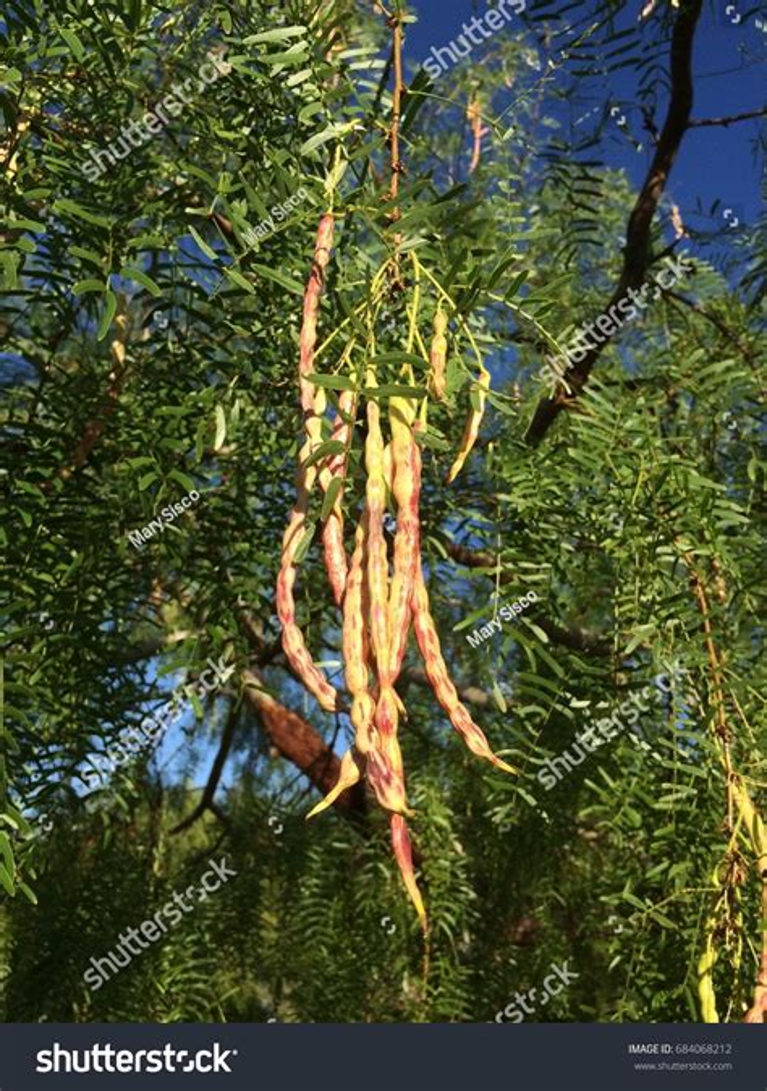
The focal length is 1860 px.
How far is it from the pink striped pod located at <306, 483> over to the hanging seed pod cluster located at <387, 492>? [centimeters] 2.9
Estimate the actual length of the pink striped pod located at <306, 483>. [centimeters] 17.1
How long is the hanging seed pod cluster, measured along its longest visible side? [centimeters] 30.8
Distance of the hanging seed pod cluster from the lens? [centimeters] 65.0
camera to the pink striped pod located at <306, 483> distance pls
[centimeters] 64.2
